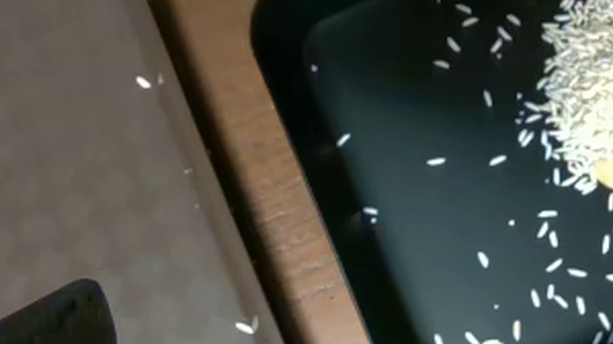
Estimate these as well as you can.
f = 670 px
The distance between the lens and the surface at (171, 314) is 281 mm.
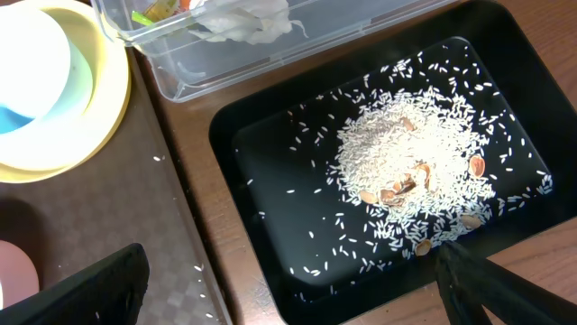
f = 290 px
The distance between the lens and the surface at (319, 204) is 259 mm.
